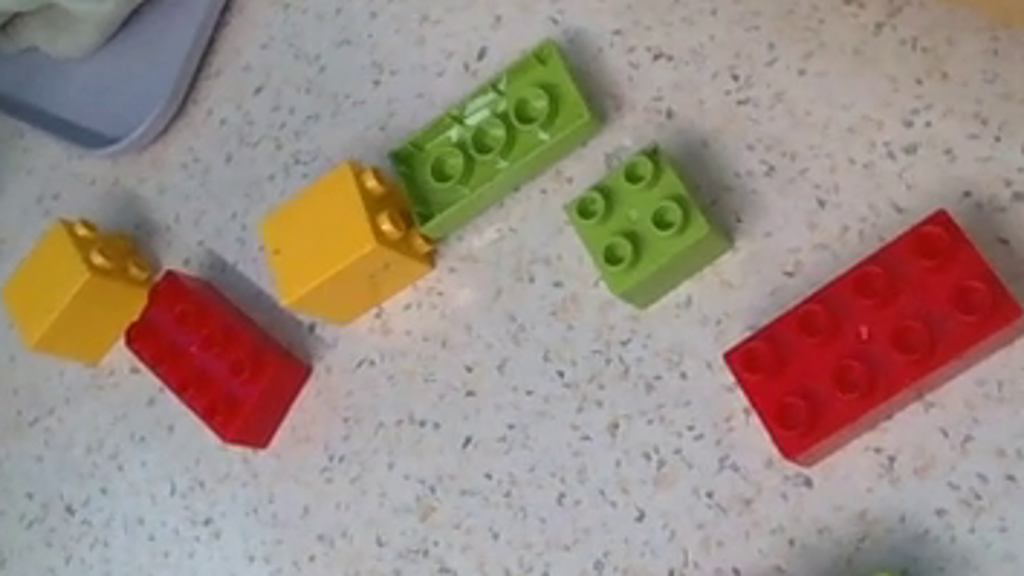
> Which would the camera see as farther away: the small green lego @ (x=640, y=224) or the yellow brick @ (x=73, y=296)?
yellow brick
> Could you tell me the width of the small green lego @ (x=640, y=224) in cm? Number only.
3.0
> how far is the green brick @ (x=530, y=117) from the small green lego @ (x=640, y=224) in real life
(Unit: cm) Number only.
6.0
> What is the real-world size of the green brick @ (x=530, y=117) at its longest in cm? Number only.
6.4
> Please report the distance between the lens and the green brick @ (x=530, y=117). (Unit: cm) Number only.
34.3
